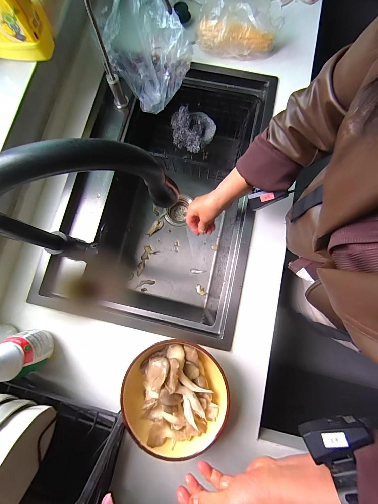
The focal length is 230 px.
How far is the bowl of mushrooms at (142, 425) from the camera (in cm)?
42.0
